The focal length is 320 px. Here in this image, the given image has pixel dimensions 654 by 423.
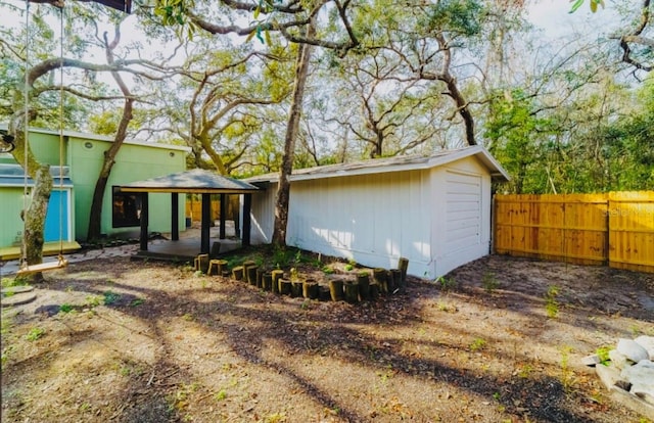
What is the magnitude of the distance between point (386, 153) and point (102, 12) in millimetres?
12925

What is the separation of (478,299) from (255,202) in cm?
823

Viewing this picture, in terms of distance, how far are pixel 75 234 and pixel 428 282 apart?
1146 centimetres

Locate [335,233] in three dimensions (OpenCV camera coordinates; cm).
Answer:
(23, 57, 826)

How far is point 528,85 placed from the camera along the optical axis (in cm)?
1023

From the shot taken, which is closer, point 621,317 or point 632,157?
point 621,317

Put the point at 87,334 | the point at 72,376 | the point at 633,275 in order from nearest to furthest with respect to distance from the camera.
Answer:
the point at 72,376
the point at 87,334
the point at 633,275

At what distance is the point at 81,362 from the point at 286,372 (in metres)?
2.23

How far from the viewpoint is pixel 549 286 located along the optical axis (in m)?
6.07

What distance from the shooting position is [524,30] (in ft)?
29.5

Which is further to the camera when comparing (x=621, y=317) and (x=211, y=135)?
(x=211, y=135)

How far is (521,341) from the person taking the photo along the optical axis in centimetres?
391

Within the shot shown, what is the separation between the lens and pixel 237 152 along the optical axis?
779 inches

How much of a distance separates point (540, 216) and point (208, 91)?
44.0ft

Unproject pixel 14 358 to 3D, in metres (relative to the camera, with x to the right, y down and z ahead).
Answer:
(-3.46, 1.62, 3.51)

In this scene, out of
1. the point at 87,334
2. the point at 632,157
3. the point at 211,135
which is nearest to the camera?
the point at 87,334

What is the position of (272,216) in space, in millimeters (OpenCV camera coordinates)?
(-1830, 154, 10602)

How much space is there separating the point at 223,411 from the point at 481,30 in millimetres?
9674

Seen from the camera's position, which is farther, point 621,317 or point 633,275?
point 633,275

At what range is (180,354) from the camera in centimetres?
362

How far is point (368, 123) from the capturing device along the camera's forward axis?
1456 cm

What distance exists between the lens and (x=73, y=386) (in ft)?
9.85

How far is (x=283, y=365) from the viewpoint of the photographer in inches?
134
